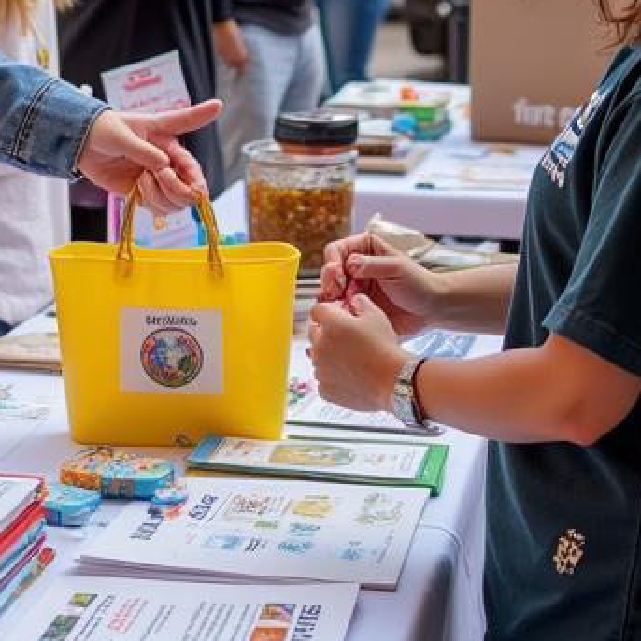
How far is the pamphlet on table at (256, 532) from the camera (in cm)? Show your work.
Edge pixels: (89, 534), (407, 558)
True size ~ 34.6 cm
Apparent size = sqrt((407 - 89)**2 + (558 - 534)**2) = 319 px
Focal length ~ 2030 px
Depth = focal length * true size / apparent size = 2030 * 34.6 / 319 = 220.2 cm
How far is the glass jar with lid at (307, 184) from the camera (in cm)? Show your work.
Edge pixels: (312, 112), (300, 278)
True size ~ 27.2 cm
Apparent size = sqrt((312 - 300)**2 + (278 - 112)**2) = 166 px
Depth = focal length * true size / apparent size = 2030 * 27.2 / 166 = 332.6 cm
